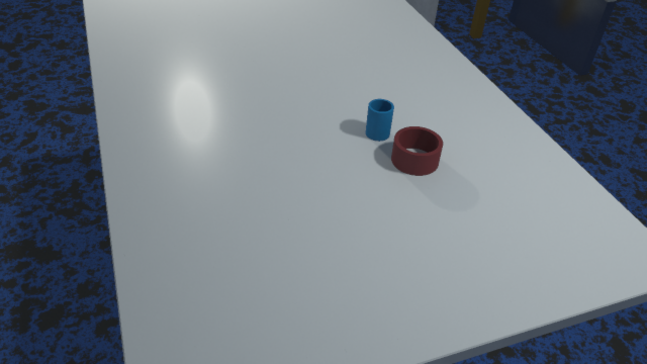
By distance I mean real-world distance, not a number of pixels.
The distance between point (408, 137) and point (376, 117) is 0.073 meters.
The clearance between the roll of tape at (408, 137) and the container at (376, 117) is 0.034 meters.
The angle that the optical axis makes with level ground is 41 deg.
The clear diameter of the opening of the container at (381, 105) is 0.042 meters.
